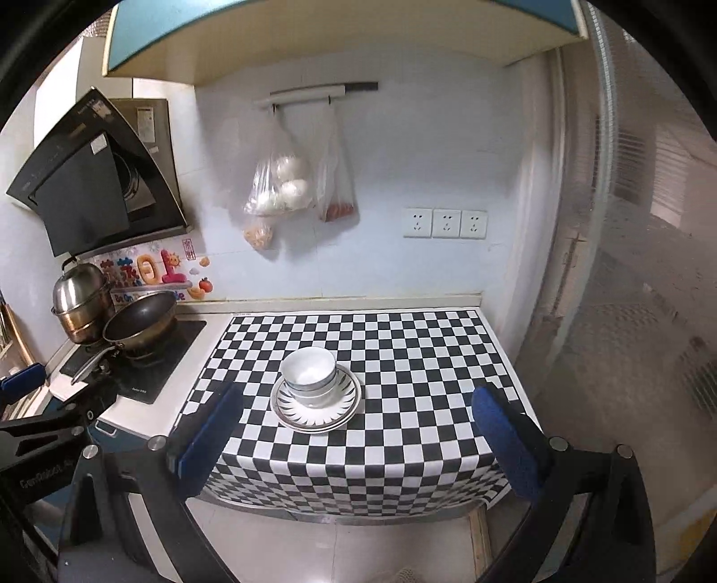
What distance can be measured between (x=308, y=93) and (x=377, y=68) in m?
0.187

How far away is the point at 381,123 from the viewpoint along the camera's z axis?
0.599 meters

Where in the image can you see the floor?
[336, 551]

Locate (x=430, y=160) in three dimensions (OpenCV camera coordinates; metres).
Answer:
(0.196, -0.381, 0.648)

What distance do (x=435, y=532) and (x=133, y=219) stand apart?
1.609m

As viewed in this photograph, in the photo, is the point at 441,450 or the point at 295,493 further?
the point at 295,493

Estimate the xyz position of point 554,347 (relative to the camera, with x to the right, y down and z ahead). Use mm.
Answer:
(517, 112, 586)

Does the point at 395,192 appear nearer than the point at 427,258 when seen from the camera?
Yes

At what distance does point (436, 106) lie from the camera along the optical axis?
1.843ft

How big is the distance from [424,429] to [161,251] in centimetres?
100.0

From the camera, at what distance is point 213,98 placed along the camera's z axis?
54.1 cm

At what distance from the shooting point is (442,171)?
0.662 meters

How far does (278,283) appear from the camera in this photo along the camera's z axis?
877 mm

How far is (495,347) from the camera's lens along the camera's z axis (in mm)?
705

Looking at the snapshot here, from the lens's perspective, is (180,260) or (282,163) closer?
(282,163)

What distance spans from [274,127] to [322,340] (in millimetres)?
599

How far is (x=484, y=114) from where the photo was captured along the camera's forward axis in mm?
558

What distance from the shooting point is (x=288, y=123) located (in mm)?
587
